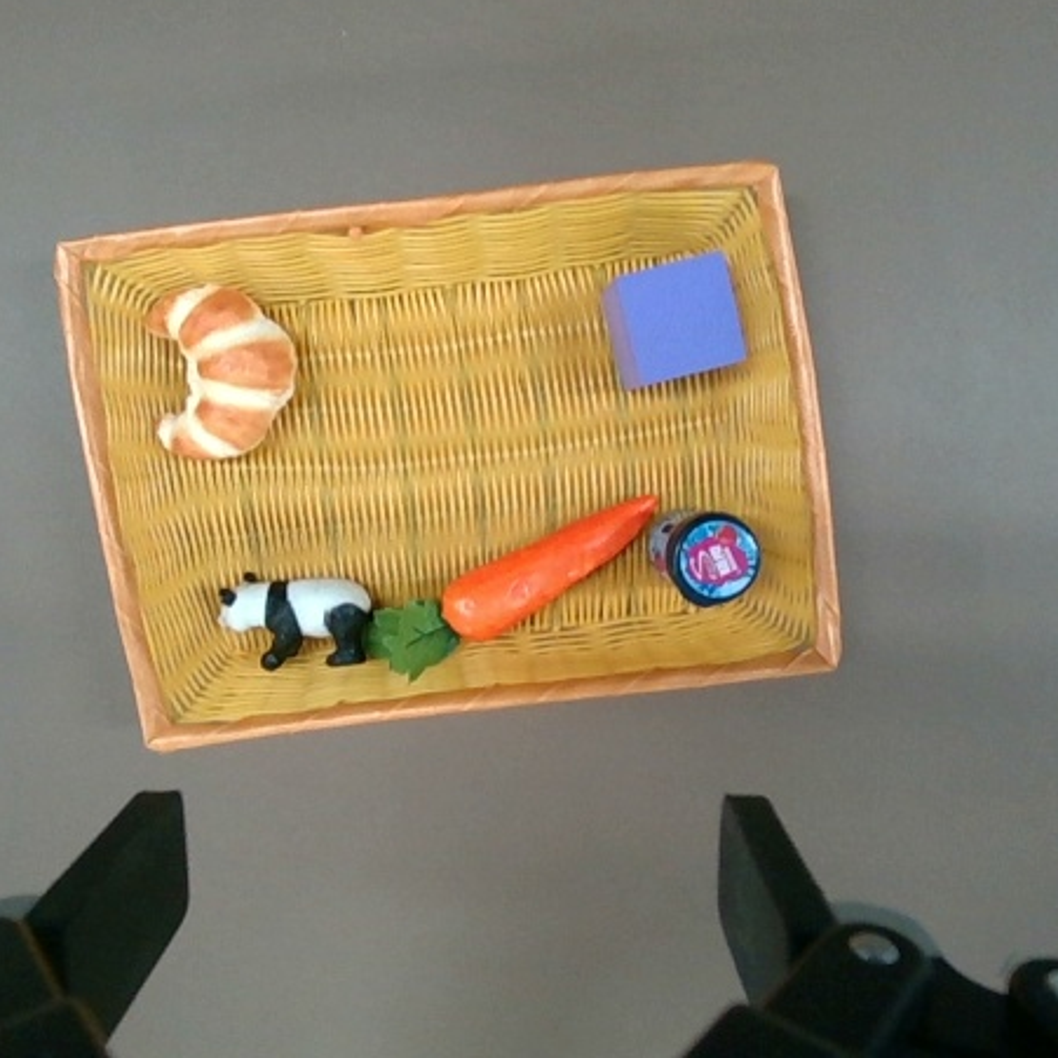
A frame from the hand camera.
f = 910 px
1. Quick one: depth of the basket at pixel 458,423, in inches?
Somewhere near 21.8 in.
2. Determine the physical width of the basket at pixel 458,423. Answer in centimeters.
Maybe 28.4 cm.
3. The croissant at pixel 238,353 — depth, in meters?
0.509 m, roughly.
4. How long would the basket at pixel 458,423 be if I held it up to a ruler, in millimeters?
My estimate is 401 mm.
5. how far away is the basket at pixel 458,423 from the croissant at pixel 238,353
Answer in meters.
Somewhere around 0.134 m.
